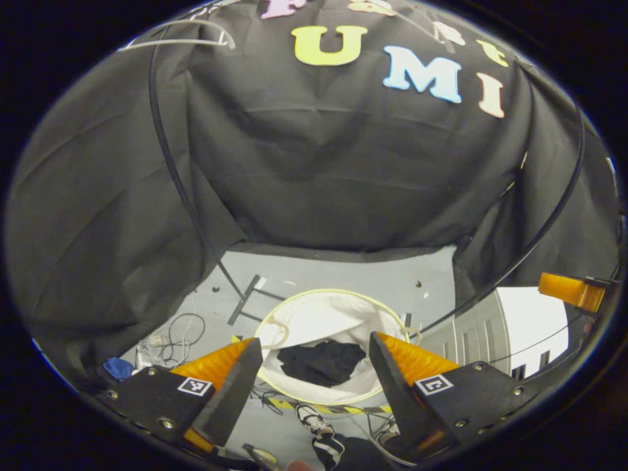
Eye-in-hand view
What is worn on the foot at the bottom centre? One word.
Shoe
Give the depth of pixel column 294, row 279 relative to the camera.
Approx. 117.3 centimetres.
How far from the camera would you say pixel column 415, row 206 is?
Approx. 99.4 centimetres.
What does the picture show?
A fisheye view shows two gripper fingers in front of a round white basket holding dark fabric, with black drapes and colourful letters behind it.
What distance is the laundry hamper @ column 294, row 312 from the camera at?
Approx. 65.8 centimetres.
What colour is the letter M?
The letter M is light blue.
